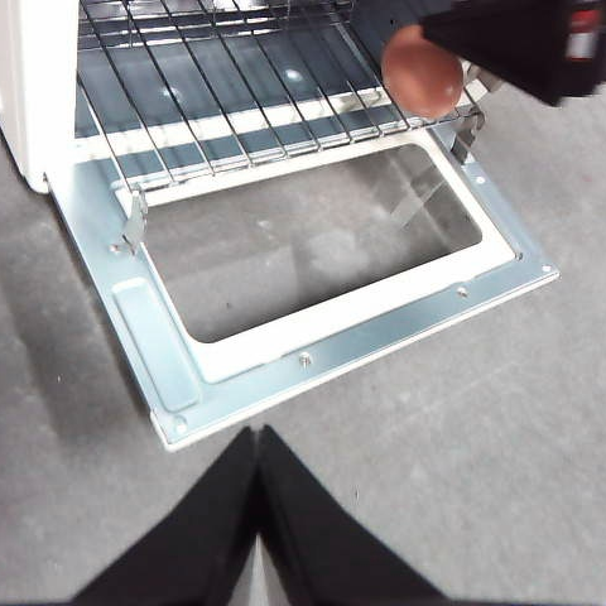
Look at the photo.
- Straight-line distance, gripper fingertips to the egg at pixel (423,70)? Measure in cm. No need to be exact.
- 27 cm.
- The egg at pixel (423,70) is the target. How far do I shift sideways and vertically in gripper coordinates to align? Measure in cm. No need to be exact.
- 9 cm right, 8 cm up.
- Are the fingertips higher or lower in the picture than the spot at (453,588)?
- Higher.
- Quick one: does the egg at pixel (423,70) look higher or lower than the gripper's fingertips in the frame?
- Higher.
